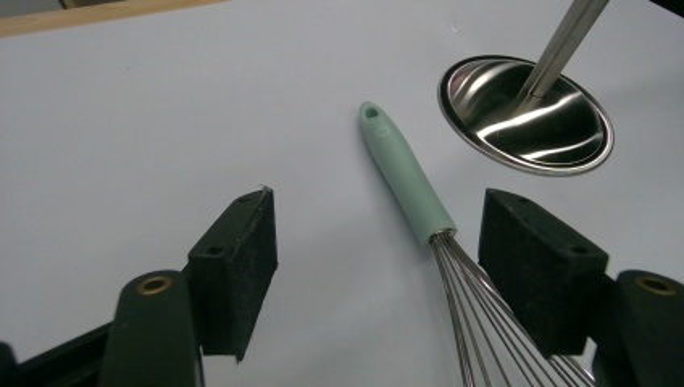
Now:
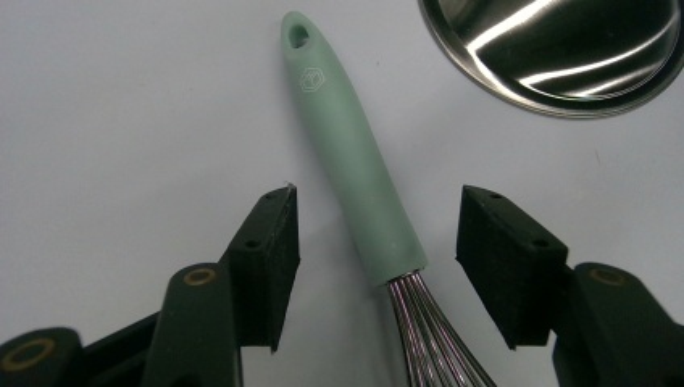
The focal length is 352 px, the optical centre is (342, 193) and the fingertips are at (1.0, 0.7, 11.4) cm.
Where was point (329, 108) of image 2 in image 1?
[393, 146]
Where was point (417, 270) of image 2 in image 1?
[450, 229]
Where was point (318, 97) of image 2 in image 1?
[385, 140]
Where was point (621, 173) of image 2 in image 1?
[582, 209]
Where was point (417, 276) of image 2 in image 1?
[450, 234]
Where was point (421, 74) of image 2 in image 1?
[445, 145]
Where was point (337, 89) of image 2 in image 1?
[397, 137]
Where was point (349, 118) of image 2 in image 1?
[405, 151]
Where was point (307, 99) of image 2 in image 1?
[378, 141]
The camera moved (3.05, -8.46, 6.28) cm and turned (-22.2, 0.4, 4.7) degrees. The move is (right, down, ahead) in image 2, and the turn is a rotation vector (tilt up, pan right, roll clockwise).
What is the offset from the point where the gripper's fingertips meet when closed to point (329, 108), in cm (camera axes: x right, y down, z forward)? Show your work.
In image 1: (393, 146)
Lens distortion: small
With the camera's turn undone = (393, 146) rotated by (22.2, -0.4, -4.7) degrees = (387, -13)
Parallax in y = -13 - 108 = -121 px
Pixels from centre = -13 - 193 = -206 px
Depth = (focal length · move down - pixels from centre · move ahead) / parallax = (352 · (-8.46) - (-206) · 6.28) / (-121) = (-2977.92 - (-1293.68)) / (-121) = -1684.24 / (-121) = 13.9 cm
Right of the camera = (x - centre x) · depth / focal length = (329 - 342) · 13.9 / 352 = -0.5 cm
Down from the camera = (y - centre y) · depth / focal length = (108 - 193) · 13.9 / 352 = -3.4 cm
Offset = (right, down, depth) - fingertips = (-0.5, -3.4, 13.9) - (1.0, 0.7, 11.4) = (-1.5, -4.1, 2.5) cm
Between the fingers? no
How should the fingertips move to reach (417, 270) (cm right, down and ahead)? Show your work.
In image 1: (450, 229)
Lens distortion: small
With the camera's turn undone = (450, 229) rotated by (22.2, -0.4, -4.7) degrees = (449, 80)
Parallax in y = 80 - 270 = -190 px
Pixels from centre = 80 - 193 = -113 px
Depth = (focal length · move down - pixels from centre · move ahead) / parallax = (352 · (-8.46) - (-113) · 6.28) / (-190) = (-2977.92 - (-709.64)) / (-190) = -2268.28 / (-190) = 11.9 cm
Right of the camera = (x - centre x) · depth / focal length = (417 - 342) · 11.9 / 352 = 2.5 cm
Down from the camera = (y - centre y) · depth / focal length = (270 - 193) · 11.9 / 352 = 2.6 cm
Offset = (right, down, depth) - fingertips = (2.5, 2.6, 11.9) - (1.0, 0.7, 11.4) = (1.5, 1.9, 0.5) cm
Between the fingers? no
